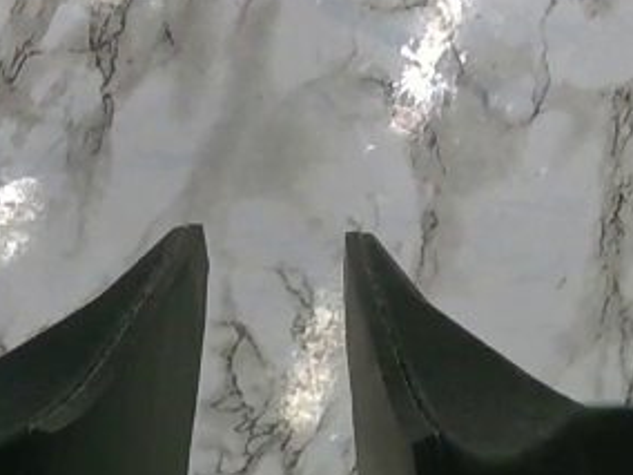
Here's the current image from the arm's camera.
The spot at [63, 415] sits 0.076 meters from the camera.
The spot at [177, 357] sits 0.125 meters from the camera.
Relative to the camera, the spot at [54, 168] sits at a depth of 0.294 meters.
Between the spot at [277, 360] and the spot at [163, 328], the one more in the foreground is the spot at [163, 328].
